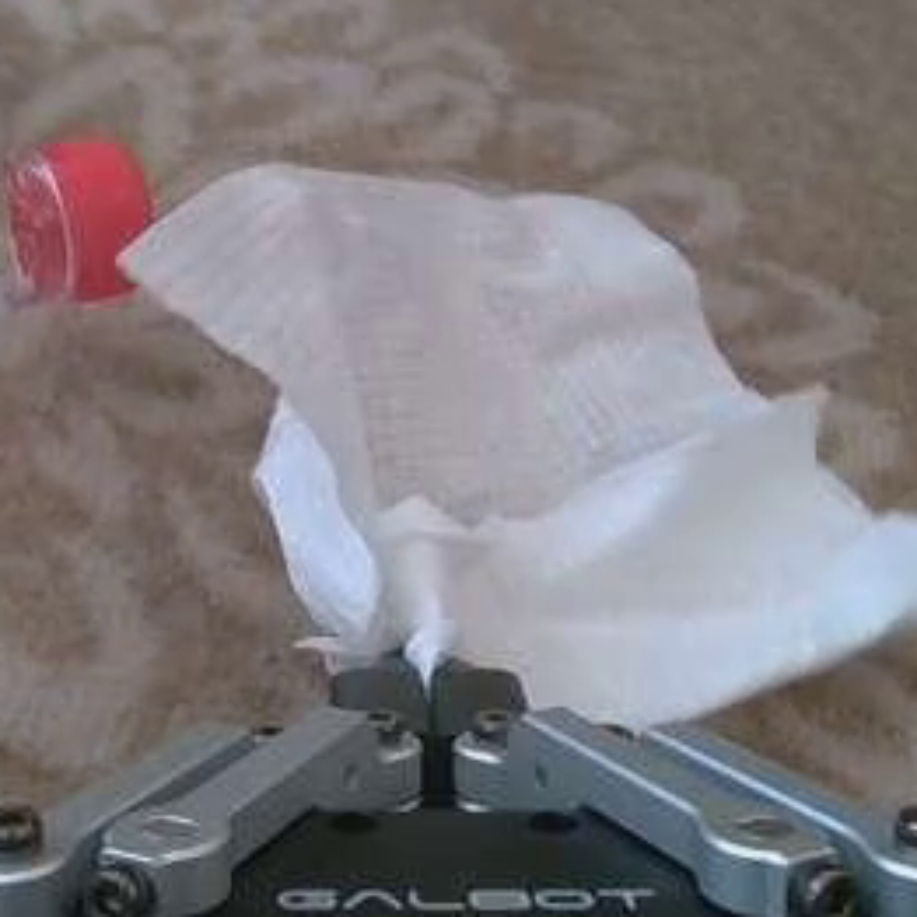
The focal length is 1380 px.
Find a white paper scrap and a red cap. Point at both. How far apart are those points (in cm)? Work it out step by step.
White paper scrap: pixel (544, 439), depth: about 25.1 cm
Red cap: pixel (82, 211), depth: about 26.0 cm
Offset in the image plane: about 9.6 cm
Depth offset = 26.0 - 25.1 = 0.9 cm
Distance = sqrt(offset in the image plane^2 + depth offset^2) = sqrt(9.6^2 + 0.9^2) = 9.6 cm
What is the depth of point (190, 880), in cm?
12.8
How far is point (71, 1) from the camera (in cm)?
40.6
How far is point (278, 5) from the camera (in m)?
0.43
